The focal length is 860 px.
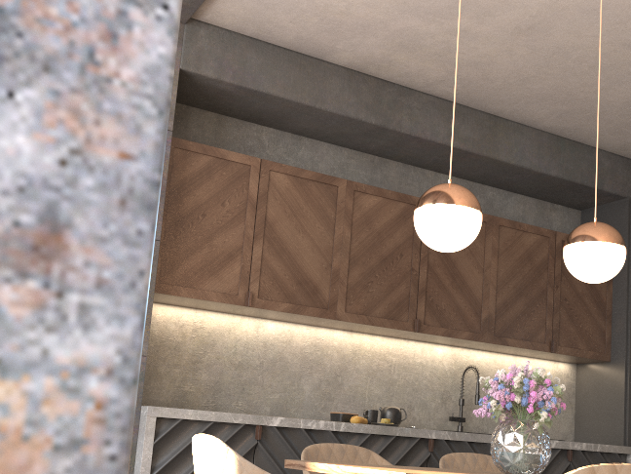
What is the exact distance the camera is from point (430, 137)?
5451mm

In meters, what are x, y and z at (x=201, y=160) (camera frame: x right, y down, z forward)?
(-0.63, -0.42, 4.87)

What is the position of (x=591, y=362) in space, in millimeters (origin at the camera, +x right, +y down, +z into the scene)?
(2025, 915, 6146)

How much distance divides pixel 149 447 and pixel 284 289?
4.03 feet

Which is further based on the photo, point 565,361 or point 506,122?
point 565,361

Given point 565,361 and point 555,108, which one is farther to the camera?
point 565,361

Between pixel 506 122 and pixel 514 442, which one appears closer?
pixel 514 442

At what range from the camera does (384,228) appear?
17.5 ft

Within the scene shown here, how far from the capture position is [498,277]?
224 inches

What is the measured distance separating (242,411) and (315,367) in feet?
1.82

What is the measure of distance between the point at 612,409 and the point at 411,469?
3750 mm

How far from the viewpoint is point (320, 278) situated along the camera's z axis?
5080 mm

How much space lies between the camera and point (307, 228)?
5.10 metres

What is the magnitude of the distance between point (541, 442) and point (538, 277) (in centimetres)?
312

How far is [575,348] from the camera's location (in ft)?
19.3

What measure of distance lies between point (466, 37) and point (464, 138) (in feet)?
3.17

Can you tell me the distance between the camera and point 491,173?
234 inches

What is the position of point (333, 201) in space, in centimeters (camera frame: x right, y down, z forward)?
(11, -21, 521)

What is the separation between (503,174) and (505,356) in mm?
1294

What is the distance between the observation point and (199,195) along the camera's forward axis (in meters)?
4.83

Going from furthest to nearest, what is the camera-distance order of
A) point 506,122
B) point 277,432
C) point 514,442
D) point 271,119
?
point 506,122, point 271,119, point 277,432, point 514,442

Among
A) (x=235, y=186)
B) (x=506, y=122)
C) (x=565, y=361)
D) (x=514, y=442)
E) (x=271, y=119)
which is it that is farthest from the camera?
(x=565, y=361)

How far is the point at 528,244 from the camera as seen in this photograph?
5.86 metres
